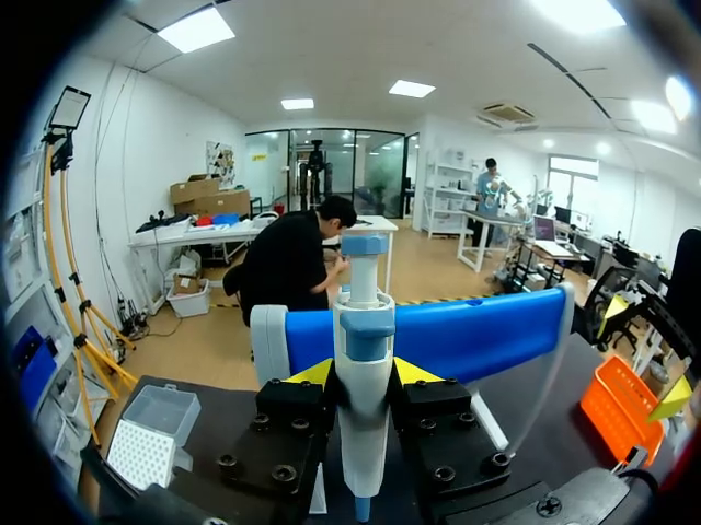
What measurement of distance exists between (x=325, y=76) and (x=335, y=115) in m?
2.196

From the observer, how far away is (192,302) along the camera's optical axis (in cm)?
161.9

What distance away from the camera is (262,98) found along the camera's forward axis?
2933 millimetres

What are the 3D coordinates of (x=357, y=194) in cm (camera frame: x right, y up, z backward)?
(-10.0, 197.1, -555.0)

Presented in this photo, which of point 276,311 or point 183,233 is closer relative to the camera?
point 276,311

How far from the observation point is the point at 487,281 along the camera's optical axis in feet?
8.520

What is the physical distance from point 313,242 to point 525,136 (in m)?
5.161

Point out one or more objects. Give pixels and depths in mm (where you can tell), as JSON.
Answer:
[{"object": "tip box", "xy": [148, 439]}, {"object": "pipette stand", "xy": [482, 334], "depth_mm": 154}]

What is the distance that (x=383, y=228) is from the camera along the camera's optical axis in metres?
1.660

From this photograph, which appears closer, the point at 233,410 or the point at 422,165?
the point at 233,410

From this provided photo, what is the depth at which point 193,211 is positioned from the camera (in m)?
2.312

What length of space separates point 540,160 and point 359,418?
695.4 cm

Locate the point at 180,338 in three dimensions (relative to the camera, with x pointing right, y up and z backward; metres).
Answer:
(-1.464, -0.527, -1.400)

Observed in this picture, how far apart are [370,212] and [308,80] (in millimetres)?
3715

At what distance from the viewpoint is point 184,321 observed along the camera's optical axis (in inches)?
63.19

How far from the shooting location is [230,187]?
398.6 cm

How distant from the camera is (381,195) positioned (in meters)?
5.643

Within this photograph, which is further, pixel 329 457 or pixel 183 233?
pixel 183 233
